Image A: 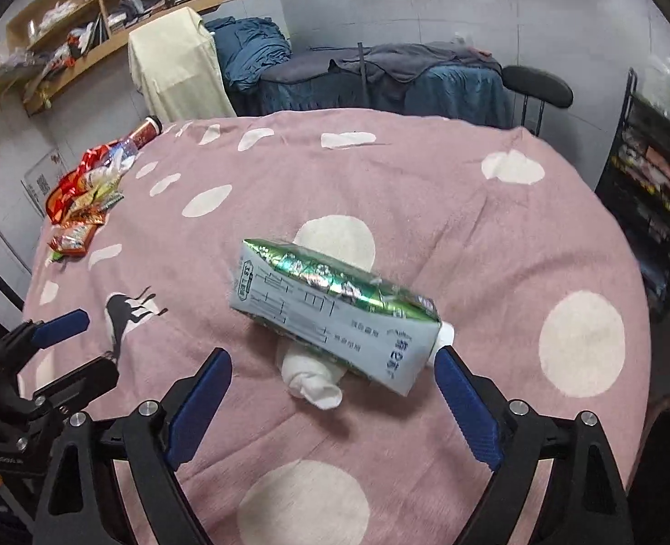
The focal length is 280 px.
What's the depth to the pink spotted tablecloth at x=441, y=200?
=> 21.1cm
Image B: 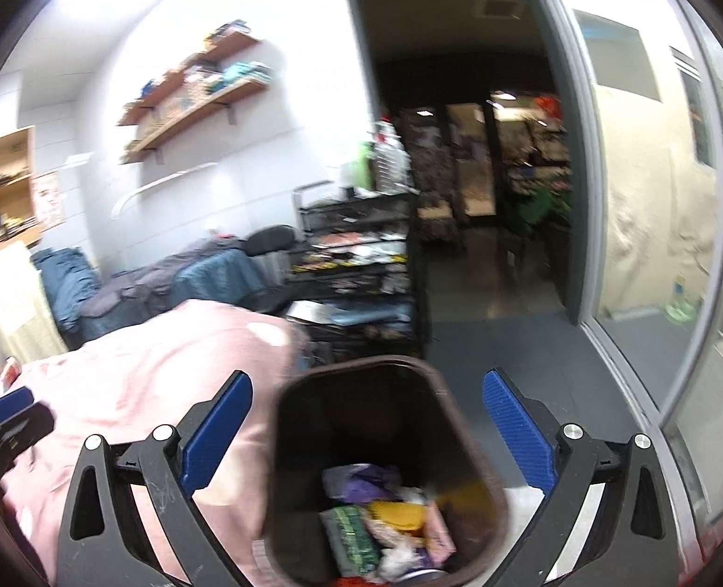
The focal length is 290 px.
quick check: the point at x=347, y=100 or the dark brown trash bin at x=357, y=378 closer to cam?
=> the dark brown trash bin at x=357, y=378
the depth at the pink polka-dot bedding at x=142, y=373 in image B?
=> 33.4cm
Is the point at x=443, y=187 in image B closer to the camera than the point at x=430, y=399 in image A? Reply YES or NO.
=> NO
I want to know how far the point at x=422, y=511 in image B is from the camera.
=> 34.8cm
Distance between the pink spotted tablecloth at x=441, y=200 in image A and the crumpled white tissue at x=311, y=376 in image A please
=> 16.5cm
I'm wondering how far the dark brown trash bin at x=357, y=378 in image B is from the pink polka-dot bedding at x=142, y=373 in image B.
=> 33.1cm
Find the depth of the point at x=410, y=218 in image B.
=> 80.8cm
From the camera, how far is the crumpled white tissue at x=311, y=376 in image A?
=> 14.8cm
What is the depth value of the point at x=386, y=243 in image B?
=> 75.4cm
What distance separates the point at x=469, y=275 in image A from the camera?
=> 17.4cm
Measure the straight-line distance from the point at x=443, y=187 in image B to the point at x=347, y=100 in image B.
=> 224.5cm
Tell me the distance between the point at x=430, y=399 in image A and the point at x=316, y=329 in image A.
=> 8.2cm
